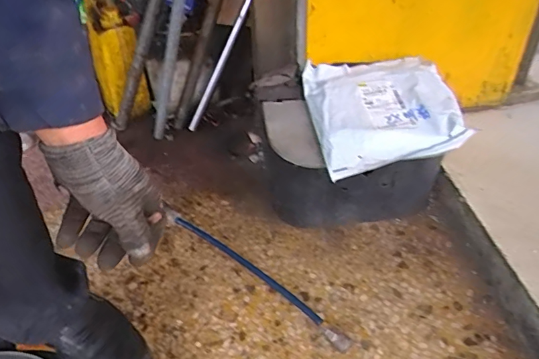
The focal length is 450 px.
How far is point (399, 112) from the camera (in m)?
0.82
